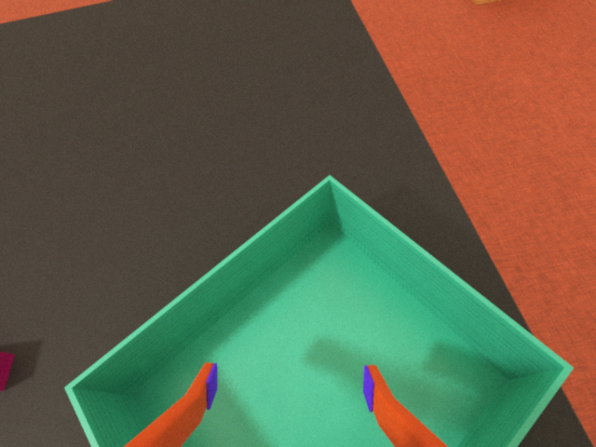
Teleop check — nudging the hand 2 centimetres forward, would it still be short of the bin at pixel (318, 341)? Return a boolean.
true
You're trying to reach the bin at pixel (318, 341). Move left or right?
right
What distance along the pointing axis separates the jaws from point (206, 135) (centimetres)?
18.3 centimetres
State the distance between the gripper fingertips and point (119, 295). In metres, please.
0.158 metres
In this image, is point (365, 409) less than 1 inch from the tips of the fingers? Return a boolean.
false
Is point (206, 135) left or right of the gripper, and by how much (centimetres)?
left 8.4 centimetres
